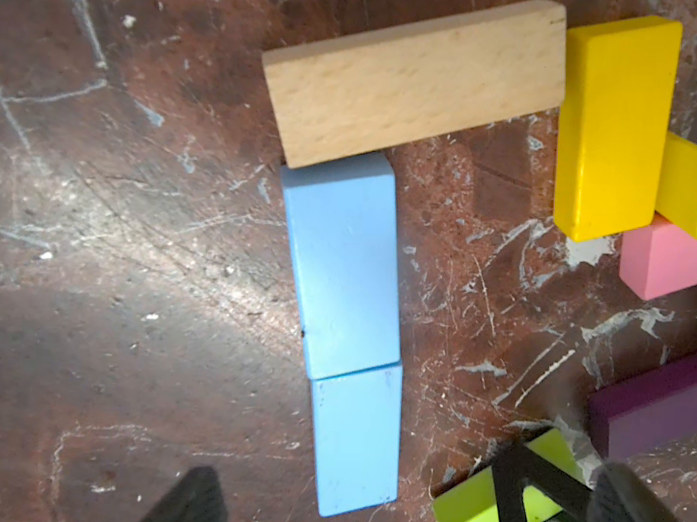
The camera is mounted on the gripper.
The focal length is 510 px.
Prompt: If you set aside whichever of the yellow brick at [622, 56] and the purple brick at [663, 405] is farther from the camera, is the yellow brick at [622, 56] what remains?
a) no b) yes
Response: b)

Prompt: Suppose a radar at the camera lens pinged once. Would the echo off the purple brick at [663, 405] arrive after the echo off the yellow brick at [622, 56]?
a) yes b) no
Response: a)

